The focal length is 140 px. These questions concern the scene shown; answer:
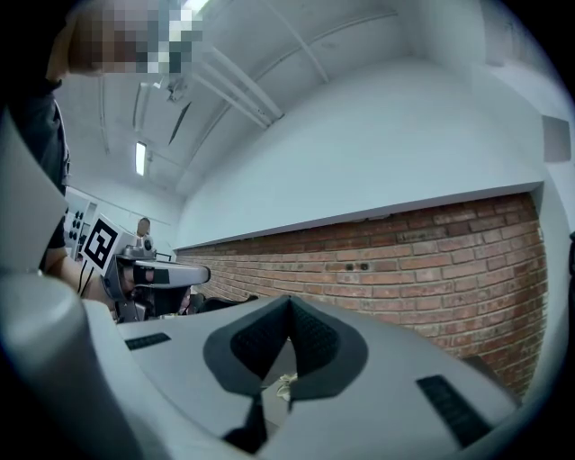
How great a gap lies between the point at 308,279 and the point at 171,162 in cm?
374.7

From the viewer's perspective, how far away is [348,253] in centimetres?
64.5

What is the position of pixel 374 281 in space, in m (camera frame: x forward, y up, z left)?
(0.531, -0.233, -0.394)

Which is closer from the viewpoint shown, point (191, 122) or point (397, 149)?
point (397, 149)

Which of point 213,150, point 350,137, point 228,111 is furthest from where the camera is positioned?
point 213,150

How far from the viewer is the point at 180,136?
1826mm

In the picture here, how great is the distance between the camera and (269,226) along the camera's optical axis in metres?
0.87

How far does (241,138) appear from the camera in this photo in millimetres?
1914

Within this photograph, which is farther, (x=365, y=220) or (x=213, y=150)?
(x=213, y=150)

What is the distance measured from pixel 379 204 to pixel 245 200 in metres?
1.03

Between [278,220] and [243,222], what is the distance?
391mm

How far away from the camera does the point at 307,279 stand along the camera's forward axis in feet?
2.43

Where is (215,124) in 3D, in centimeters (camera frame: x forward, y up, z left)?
(165.1, 162.6, 111.6)

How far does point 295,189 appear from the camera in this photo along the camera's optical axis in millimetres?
819

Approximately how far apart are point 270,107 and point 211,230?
156.5 centimetres

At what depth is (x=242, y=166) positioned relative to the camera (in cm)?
146.6

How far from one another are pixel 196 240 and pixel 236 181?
1.10 metres

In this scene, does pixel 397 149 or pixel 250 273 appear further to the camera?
pixel 250 273

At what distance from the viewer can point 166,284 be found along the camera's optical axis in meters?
0.14

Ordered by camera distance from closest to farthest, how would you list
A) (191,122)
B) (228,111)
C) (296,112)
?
(296,112)
(228,111)
(191,122)

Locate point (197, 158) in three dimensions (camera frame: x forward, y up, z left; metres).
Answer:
(2.328, 1.465, 1.858)

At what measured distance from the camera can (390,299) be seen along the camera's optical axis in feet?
1.52

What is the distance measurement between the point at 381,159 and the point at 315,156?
0.41m
